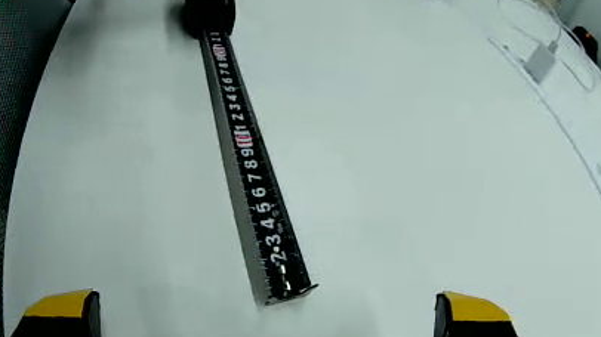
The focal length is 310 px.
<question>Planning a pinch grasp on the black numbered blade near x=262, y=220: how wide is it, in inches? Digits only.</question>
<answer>1.1</answer>
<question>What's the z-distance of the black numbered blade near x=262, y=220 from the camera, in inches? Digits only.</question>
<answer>6.7</answer>
